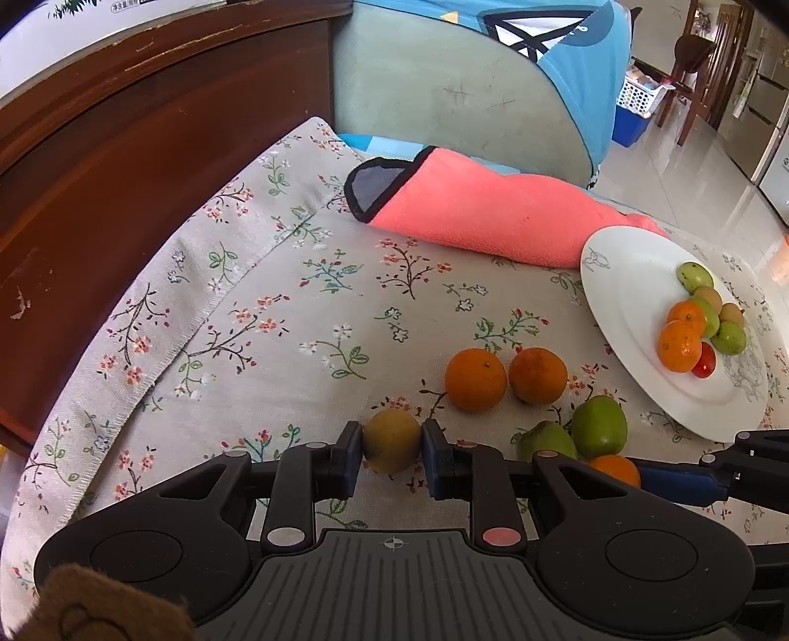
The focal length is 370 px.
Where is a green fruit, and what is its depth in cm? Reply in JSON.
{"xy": [544, 439], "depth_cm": 15.3}
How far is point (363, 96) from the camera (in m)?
0.362
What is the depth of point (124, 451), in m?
0.160
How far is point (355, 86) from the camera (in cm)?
35.3
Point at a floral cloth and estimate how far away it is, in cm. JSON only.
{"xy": [257, 316], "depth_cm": 21.5}
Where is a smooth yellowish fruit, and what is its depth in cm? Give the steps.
Location: (392, 441)
Endpoints: (392, 409), (392, 476)
Span in the image = 476 - 409 = 67 px
Actual span ≈ 2.7 cm
Distance = focal length * actual span / span in the image = 370 * 2.7 / 67 = 14.9 cm
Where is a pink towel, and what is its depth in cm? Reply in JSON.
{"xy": [487, 213], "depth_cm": 25.3}
